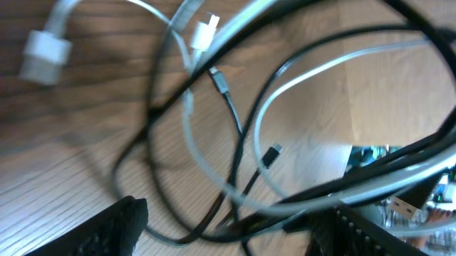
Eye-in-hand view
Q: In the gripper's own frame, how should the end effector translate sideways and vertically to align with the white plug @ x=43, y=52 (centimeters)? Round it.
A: Move the gripper 10cm to the left and 5cm up.
